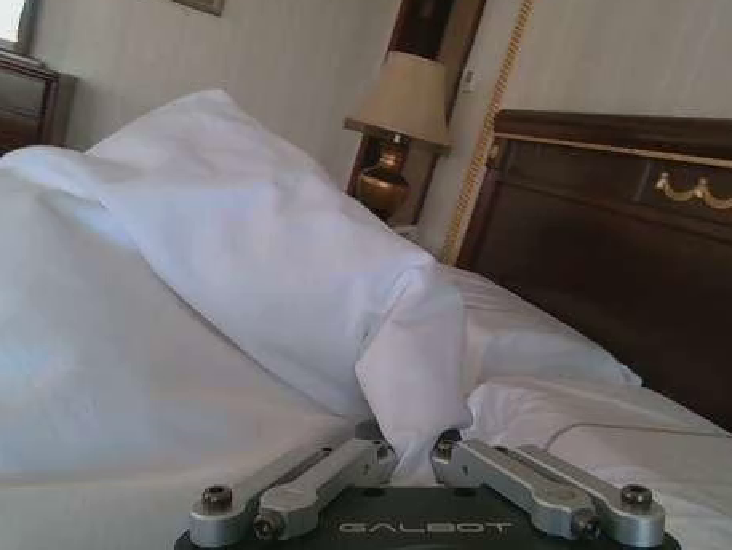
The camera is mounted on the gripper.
(1) Compute the depth of the headboard located at (700, 285) in camera coordinates. Measure in meters. No need to be exact.
Solution: ~1.2 m
(2) From the camera, how far is pixel (413, 69)? Measure in meters. No need to be exact.
Solution: ~2.3 m
(3) the depth at pixel (624, 34)? Measure in meters. No need to be exact.
Solution: ~1.6 m
(4) How long would a straight line from pixel (612, 91) to the headboard located at (700, 285) be? Measure in meters. No need to be exact.
Solution: ~0.6 m
(5) How much distance separates the camera from pixel (612, 91)? Measure in meters. No need to be exact.
Solution: ~1.6 m
